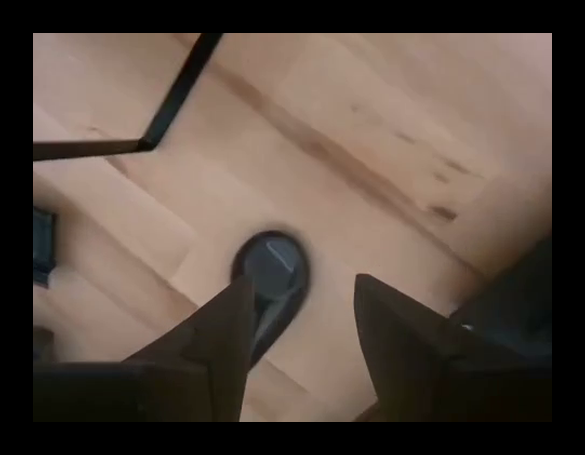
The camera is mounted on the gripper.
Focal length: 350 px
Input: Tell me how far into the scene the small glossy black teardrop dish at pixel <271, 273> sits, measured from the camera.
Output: 220 millimetres
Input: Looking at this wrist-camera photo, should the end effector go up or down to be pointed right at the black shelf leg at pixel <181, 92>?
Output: up
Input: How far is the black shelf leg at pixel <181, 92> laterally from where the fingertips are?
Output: 65 millimetres left
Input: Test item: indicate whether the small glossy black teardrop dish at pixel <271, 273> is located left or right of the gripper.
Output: left
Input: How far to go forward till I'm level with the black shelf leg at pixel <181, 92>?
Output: 123 millimetres
